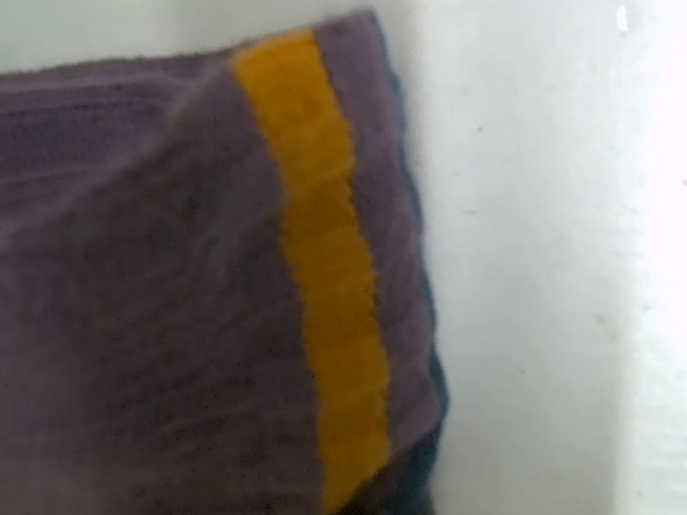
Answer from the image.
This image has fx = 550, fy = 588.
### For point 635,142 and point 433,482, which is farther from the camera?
Point 433,482.

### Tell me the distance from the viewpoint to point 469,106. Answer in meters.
0.085 m.

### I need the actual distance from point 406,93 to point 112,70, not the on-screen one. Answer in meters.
0.055 m.

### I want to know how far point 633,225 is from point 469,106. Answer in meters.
0.031 m.

